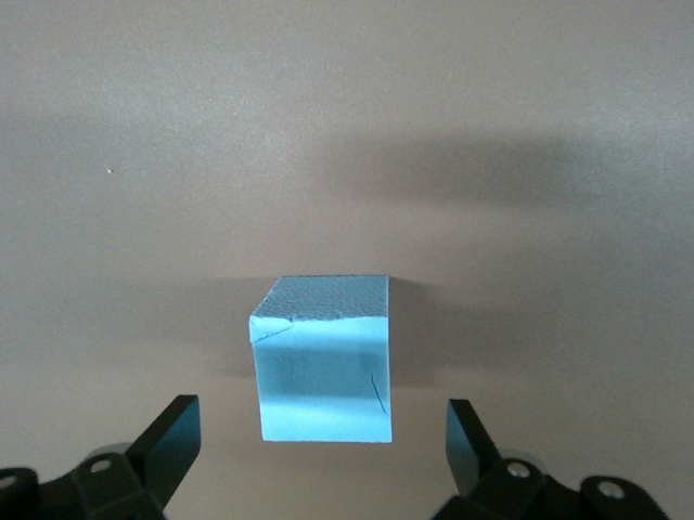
TCP approach offset of the blue block at (x=321, y=362) (inches): 0.7
offset from gripper axis to the blue block at (x=321, y=362) (inches): left: 0.1, then up: 0.7
